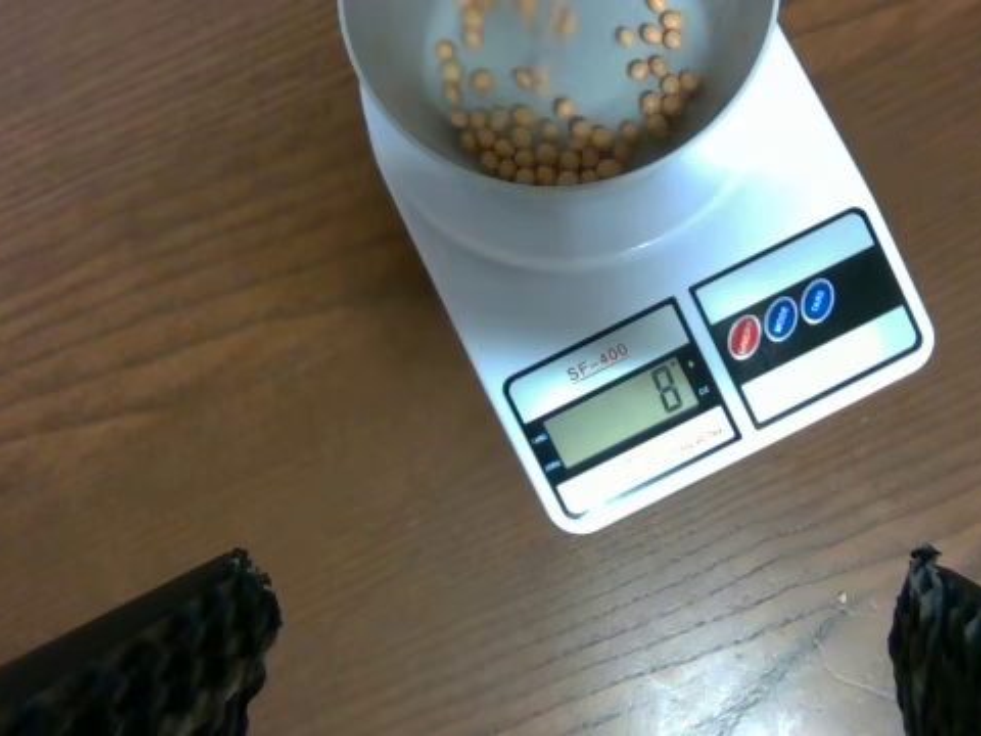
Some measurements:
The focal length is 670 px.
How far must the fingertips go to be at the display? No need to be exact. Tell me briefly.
14 centimetres in a straight line.
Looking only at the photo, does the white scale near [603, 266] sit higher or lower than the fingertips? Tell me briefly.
In the photo, the white scale near [603, 266] appears higher than the fingertips.
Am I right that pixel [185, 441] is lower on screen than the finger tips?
No.
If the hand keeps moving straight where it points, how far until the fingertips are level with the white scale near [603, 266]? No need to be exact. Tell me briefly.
Close to 15 centimetres.
